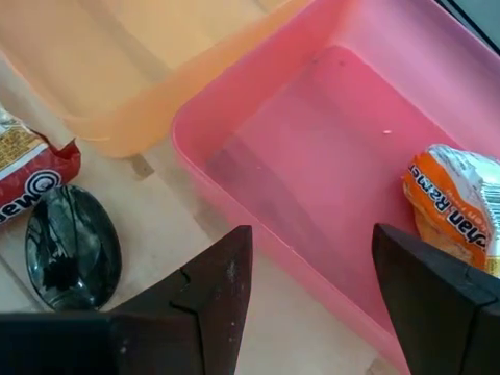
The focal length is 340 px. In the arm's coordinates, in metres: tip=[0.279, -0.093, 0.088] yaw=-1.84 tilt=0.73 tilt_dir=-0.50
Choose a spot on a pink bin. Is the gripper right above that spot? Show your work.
Pink bin: pixel (371, 82)
Spot straight below the gripper: (271, 273)
Offset right in the picture ≈ 0.076 m
Offset up in the picture ≈ 0.149 m
Picture right, in the arm's axes = (cos(yaw), sin(yaw)) = (cos(-1.84), sin(-1.84)) = (-0.266, -0.964)
Picture up, in the arm's axes = (-sin(yaw), cos(yaw)) = (0.964, -0.266)
Move = offset right × picture right + offset up × picture up = 0.076 × (-0.266, -0.964) + 0.149 × (0.964, -0.266) = (0.123, -0.113) m
Goal = tip + move = (0.279, -0.093) + (0.123, -0.113) = (0.402, -0.206) m
Distance to move = √(0.123² + (-0.113)²) = 0.167 m
Lined up (within 0.02 m)? 0.167 ≥ 0.02, so no
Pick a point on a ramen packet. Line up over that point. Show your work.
Ramen packet: pixel (482, 220)
Spot straight below the gripper: (271, 273)
Offset right in the picture ≈ 0.111 m
Offset up in the picture ≈ 0.026 m
Picture right, in the arm's axes = (cos(yaw), sin(yaw)) = (cos(-1.84), sin(-1.84)) = (-0.266, -0.964)
Picture up, in the arm's axes = (-sin(yaw), cos(yaw)) = (0.964, -0.266)
Move = offset right × picture right + offset up × picture up = 0.111 × (-0.266, -0.964) + 0.026 × (0.964, -0.266) = (-0.004, -0.114) m
Goal = tip + move = (0.279, -0.093) + (-0.004, -0.114) = (0.275, -0.207) m
Distance to move = √((-0.004)² + (-0.114)²) = 0.114 m
Lined up before moving (within 0.02 m)? 0.114 ≥ 0.02, so no
